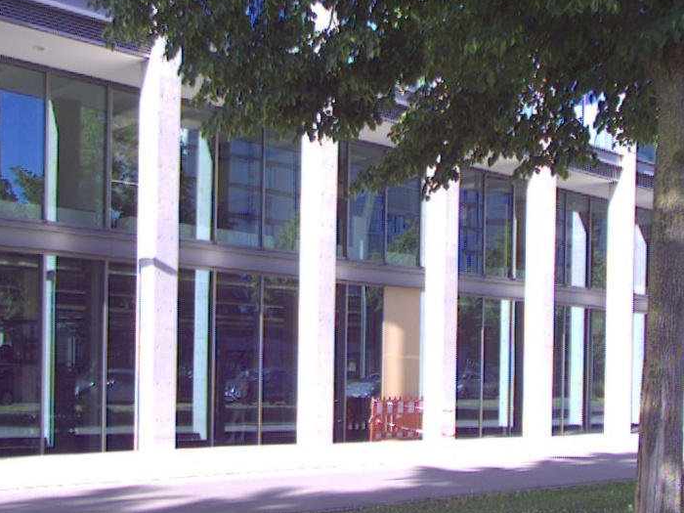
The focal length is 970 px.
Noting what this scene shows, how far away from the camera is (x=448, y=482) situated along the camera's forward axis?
13135 millimetres

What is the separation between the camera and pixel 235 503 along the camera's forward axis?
34.5 ft

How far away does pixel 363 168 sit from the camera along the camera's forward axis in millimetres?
8993

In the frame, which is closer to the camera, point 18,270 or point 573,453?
point 573,453

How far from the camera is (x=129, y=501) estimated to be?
1030 cm

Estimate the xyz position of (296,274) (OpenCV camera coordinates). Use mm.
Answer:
(-1004, 388, 21082)

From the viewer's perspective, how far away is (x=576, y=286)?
28.2 meters

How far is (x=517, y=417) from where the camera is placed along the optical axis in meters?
28.8

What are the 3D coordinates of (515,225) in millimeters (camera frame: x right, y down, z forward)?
(4623, -770, 26639)

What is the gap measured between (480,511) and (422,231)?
14213 mm

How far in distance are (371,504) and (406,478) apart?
247cm

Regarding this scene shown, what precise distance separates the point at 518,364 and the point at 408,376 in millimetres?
6636

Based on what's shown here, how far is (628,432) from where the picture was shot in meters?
24.9

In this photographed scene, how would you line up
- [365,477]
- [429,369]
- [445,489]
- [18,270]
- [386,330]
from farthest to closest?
[18,270]
[386,330]
[429,369]
[365,477]
[445,489]

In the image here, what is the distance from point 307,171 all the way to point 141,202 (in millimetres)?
3879

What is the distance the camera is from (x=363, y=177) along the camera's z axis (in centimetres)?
906

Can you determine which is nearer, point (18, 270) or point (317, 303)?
point (317, 303)

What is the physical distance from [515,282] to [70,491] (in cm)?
1737

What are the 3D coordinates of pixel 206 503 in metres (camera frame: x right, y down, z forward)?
(-1.49, 2.61, 10.41)

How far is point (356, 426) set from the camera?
2259 centimetres

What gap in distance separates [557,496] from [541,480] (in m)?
2.49

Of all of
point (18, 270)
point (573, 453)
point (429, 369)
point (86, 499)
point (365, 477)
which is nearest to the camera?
point (86, 499)

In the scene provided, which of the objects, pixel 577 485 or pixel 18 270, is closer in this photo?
pixel 577 485
